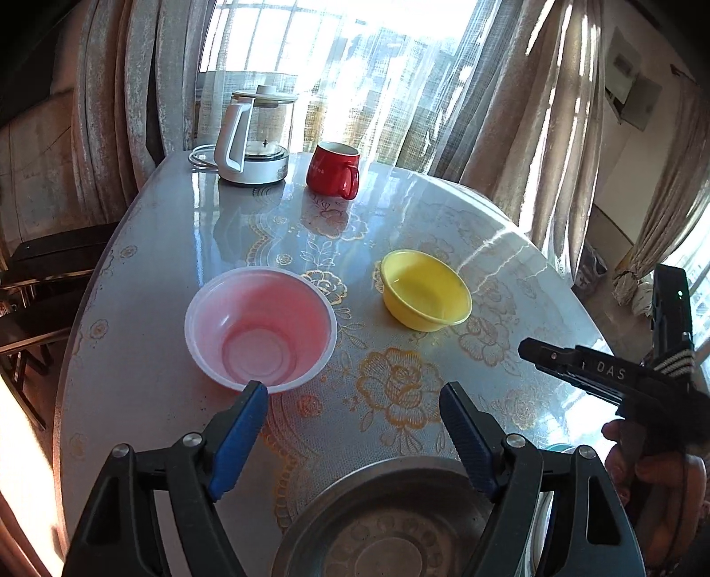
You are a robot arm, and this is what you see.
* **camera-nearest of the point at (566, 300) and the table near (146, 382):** The table near (146, 382)
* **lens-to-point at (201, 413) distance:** 7.1 inches
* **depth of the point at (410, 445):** 8.3 inches
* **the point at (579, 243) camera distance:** 43.8 inches
